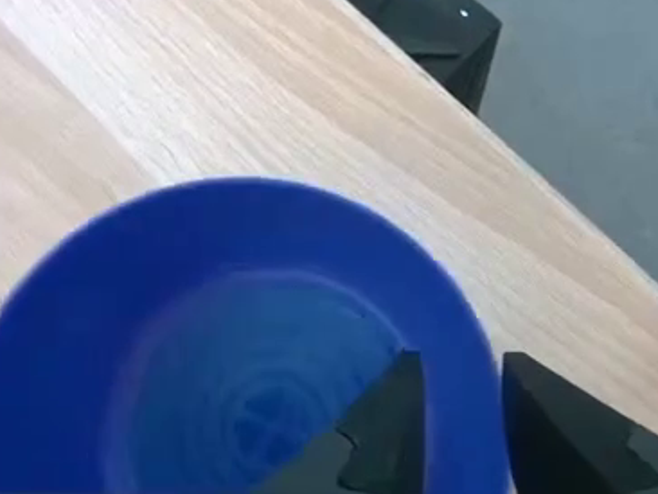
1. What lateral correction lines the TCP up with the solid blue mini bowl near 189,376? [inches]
left: 2.6 inches
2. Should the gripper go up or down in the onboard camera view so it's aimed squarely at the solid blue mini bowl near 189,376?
down
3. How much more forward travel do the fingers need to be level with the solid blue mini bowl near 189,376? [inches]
~1.2 inches
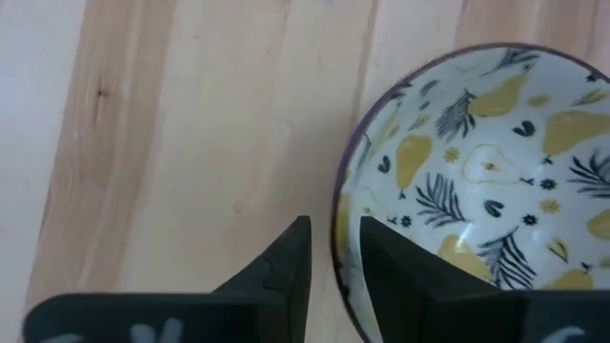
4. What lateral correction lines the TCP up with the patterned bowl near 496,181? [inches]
right: 2.9 inches
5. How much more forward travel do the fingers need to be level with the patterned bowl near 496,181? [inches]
~1.1 inches
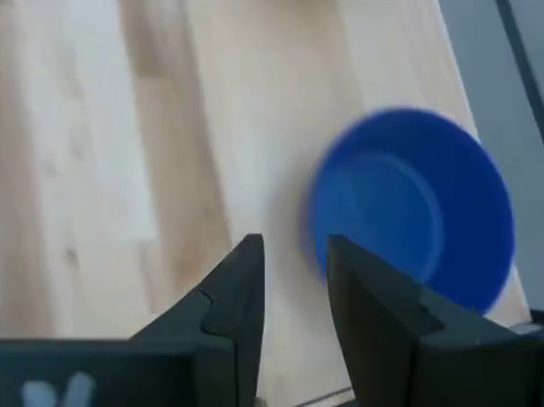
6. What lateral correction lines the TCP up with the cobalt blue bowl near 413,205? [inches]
right: 3.7 inches
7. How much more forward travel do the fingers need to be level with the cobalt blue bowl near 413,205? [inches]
~6.3 inches
